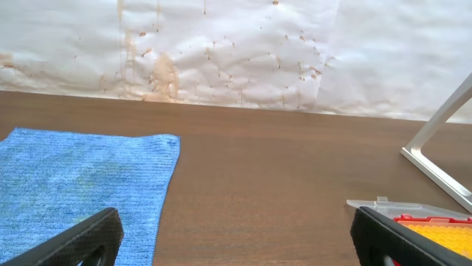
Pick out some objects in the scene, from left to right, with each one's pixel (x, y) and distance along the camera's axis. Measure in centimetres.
- blue cloth: [51, 182]; 32.3 cm
- clear plastic lid: [391, 210]; 34.0 cm
- silver metal stand: [412, 151]; 47.4 cm
- red and yellow container: [454, 235]; 24.7 cm

